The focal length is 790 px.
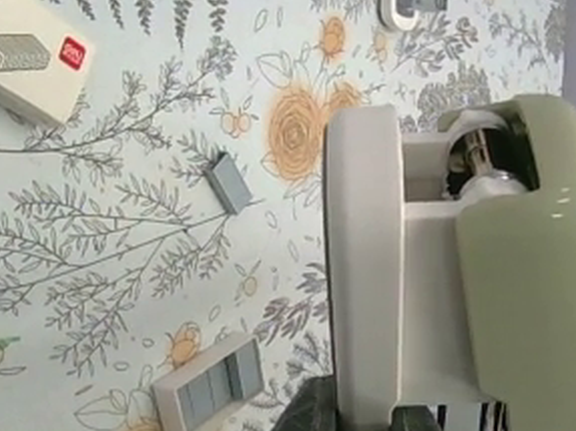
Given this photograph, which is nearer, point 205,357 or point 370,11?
point 205,357

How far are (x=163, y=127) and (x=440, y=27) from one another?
236 mm

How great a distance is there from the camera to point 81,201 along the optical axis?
29.8 centimetres

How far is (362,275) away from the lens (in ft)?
0.331

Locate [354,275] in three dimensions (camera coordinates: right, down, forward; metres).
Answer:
(0.009, 0.008, 0.101)

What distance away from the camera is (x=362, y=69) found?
17.03 inches

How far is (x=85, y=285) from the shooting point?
11.91 inches

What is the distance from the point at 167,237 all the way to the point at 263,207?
61mm

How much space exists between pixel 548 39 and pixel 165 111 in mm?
416

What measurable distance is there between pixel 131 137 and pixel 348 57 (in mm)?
150

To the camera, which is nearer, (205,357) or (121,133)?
(121,133)

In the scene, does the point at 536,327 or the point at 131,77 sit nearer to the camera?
the point at 536,327

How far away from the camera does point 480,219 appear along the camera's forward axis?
9.8cm

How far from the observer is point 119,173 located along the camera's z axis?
0.311 metres

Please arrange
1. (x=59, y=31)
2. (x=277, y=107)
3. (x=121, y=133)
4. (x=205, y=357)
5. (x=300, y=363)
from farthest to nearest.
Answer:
(x=300, y=363) → (x=277, y=107) → (x=205, y=357) → (x=121, y=133) → (x=59, y=31)

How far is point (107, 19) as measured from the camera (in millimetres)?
301

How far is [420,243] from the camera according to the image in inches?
4.01

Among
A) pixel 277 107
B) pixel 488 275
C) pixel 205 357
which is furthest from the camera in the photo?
pixel 277 107

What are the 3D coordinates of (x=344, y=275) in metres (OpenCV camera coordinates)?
(0.007, 0.008, 0.102)

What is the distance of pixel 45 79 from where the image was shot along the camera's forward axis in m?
0.264

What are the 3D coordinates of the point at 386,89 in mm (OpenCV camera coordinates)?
(56, -71, 453)

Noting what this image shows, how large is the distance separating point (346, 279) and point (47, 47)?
0.192 meters

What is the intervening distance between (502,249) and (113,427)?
25.4 centimetres
